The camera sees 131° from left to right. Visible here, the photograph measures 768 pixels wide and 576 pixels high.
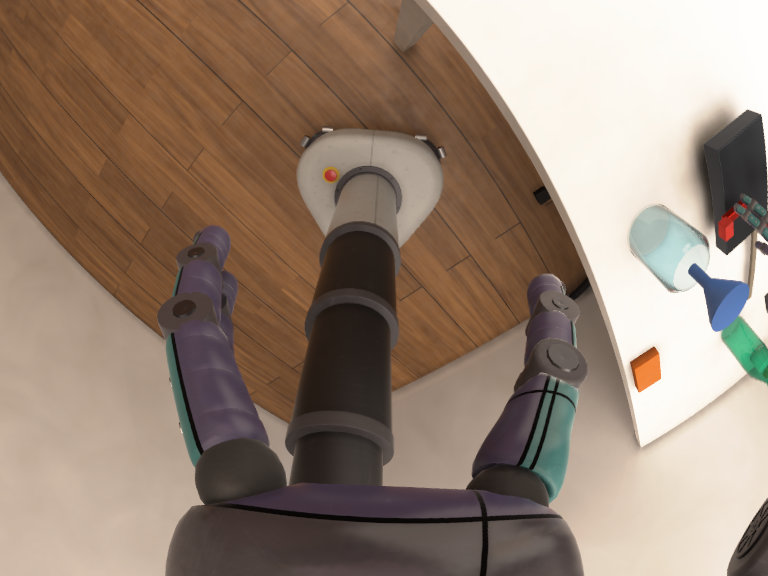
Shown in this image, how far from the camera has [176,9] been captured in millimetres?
719

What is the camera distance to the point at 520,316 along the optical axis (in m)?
1.495

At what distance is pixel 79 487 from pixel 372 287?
1.549m

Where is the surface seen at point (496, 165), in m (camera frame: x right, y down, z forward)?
(0.398, -0.433, 1.092)

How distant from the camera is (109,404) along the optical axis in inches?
45.31

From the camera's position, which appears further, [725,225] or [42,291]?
[42,291]

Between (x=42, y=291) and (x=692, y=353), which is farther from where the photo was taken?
(x=42, y=291)

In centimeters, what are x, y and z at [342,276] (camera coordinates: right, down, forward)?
(-5.8, -1.6, 47.1)

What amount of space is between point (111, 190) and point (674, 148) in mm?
1788

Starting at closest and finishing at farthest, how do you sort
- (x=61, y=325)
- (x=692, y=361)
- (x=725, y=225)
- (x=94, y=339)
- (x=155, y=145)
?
(x=725, y=225) < (x=692, y=361) < (x=155, y=145) < (x=61, y=325) < (x=94, y=339)

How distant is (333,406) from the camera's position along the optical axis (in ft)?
0.999

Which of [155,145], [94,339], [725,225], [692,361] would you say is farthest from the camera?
[94,339]

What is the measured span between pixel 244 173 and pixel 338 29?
1.979 ft

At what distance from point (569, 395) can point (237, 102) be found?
1233 millimetres

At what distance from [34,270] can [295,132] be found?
5.062 feet

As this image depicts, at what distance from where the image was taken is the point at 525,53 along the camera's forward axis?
251 mm

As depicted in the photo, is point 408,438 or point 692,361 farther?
point 408,438

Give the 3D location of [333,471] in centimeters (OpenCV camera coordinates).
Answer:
(-4.3, 15.8, 25.8)

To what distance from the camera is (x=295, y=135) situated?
3.396ft

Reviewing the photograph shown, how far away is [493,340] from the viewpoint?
5.146 ft

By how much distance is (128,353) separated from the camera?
1377 mm

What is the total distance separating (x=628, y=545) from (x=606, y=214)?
989 mm

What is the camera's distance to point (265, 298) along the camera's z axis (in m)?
1.438
